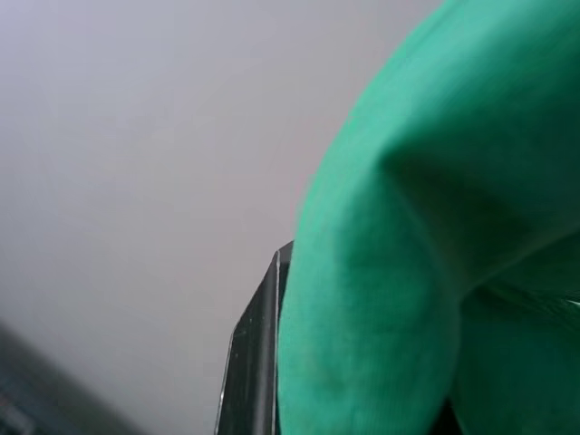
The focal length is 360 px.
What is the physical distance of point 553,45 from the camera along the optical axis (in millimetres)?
99

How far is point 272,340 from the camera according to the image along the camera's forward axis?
6.4 cm

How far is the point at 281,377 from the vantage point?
0.07m

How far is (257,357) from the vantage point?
64mm

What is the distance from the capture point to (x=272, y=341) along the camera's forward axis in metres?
0.06

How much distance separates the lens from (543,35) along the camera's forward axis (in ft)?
0.33

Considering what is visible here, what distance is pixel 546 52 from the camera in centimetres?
10.0

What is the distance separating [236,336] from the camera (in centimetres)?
7.1
